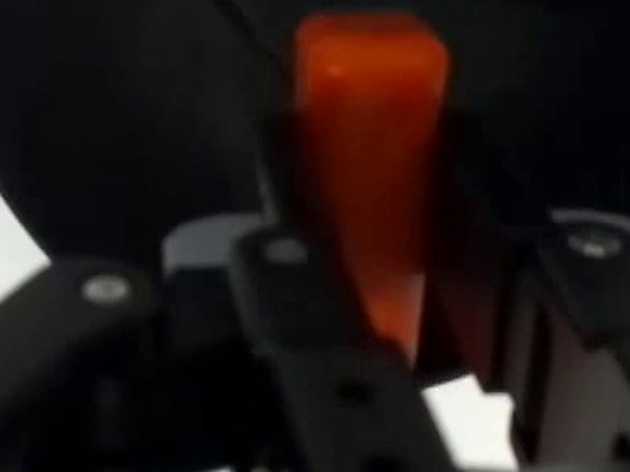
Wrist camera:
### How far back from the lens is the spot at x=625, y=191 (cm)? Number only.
24.4

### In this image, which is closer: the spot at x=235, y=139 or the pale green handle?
No pale green handle in this image

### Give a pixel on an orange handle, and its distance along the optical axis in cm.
x=375, y=87, 16.0 cm

